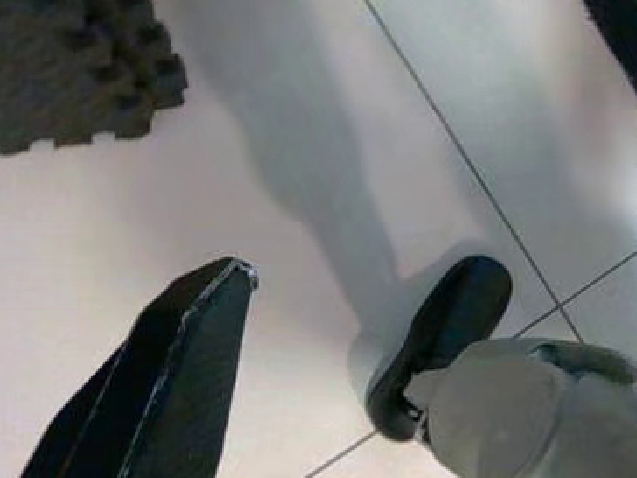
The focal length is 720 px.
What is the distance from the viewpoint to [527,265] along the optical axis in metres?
0.684

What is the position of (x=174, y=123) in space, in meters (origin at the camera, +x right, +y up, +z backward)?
(-0.134, 0.110, -0.683)

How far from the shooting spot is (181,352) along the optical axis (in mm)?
85

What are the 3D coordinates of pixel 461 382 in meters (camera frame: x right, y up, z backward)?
(0.093, -0.092, -0.455)

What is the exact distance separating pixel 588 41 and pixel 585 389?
1.507 ft

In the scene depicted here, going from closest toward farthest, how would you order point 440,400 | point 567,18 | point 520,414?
point 520,414 → point 440,400 → point 567,18

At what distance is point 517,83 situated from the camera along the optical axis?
67.1 centimetres

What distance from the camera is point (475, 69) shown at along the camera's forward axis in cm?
67.1

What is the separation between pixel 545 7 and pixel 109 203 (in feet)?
1.511

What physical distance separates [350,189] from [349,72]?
0.113m

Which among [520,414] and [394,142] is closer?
[520,414]

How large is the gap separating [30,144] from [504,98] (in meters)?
0.444

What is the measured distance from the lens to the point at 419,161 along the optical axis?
678 mm

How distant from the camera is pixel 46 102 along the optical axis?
23.37 inches

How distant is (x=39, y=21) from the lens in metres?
0.476

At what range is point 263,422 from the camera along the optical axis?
699 millimetres

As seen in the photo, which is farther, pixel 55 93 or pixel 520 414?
pixel 55 93

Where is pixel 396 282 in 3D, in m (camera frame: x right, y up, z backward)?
(0.077, -0.041, -0.688)

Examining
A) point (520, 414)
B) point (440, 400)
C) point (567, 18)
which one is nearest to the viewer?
point (520, 414)

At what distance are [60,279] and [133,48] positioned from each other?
9.73 inches

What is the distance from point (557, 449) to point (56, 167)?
54.0cm

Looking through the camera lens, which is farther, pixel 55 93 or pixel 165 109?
pixel 165 109

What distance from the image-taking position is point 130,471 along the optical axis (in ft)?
0.235
